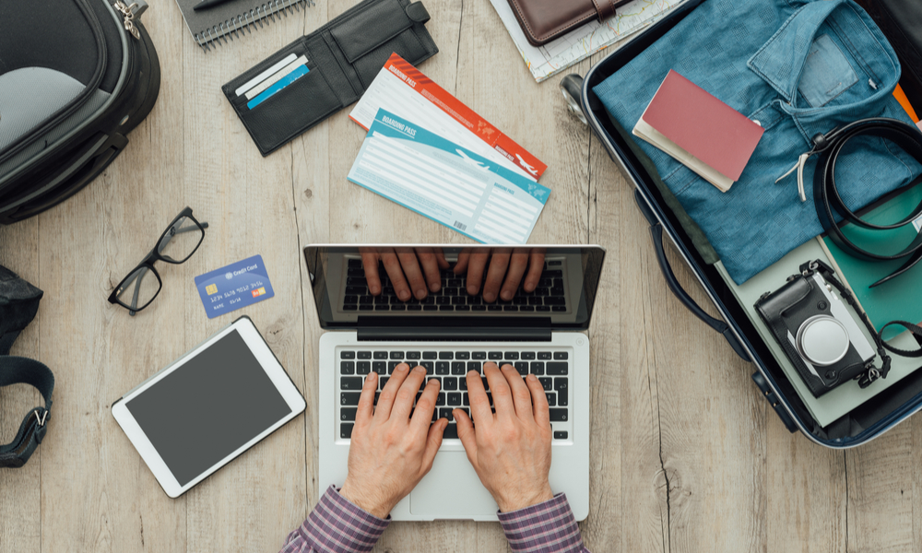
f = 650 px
(1) Width across the silver laptop at (448, 360), please. Tell me briefly.
Solution: For the silver laptop at (448, 360), the width is 0.328 m.
(2) Kindly provide the distance between the white tablet at (208, 407) and the eyeglasses at (163, 252). Use a full sentence.
Solution: Measured in 3D, the distance from the white tablet at (208, 407) to the eyeglasses at (163, 252) is 0.199 m.
(3) How wide is the white tablet at (208, 407) from the gripper's point of view? Tell me briefly.
Solution: The white tablet at (208, 407) measures 0.137 m across.
(4) What's the real length of the white tablet at (208, 407), longest dimension? Use a full sentence.
Solution: The object referred to as the white tablet at (208, 407) is roughly 0.201 m long.
